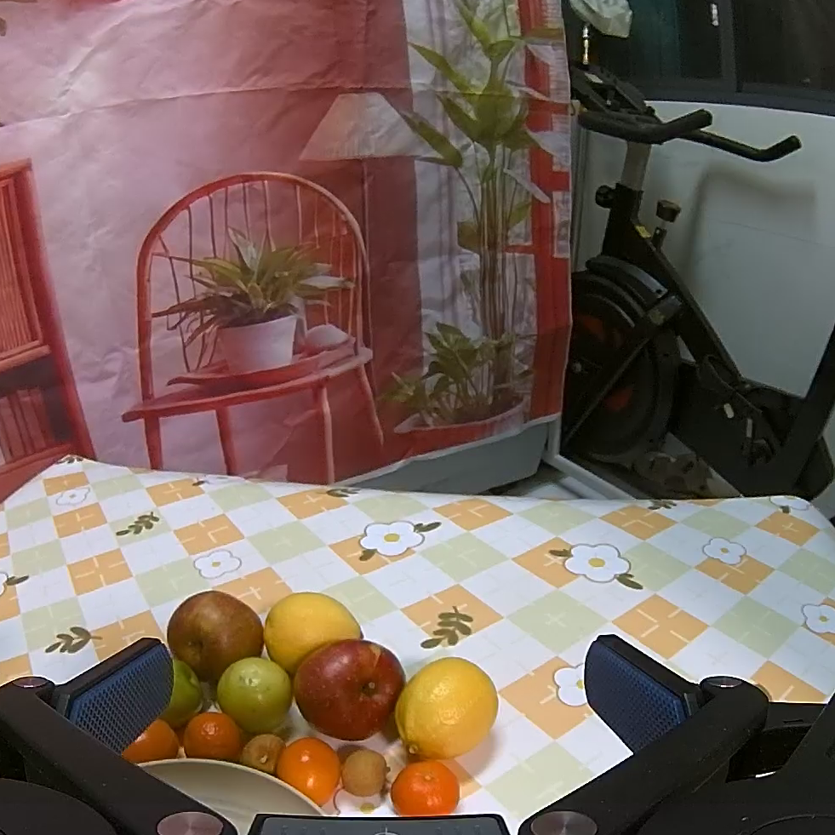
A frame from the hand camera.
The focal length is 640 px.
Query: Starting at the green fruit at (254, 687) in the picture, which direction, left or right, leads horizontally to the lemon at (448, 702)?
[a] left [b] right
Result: b
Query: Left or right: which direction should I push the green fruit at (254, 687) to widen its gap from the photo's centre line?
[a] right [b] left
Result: b
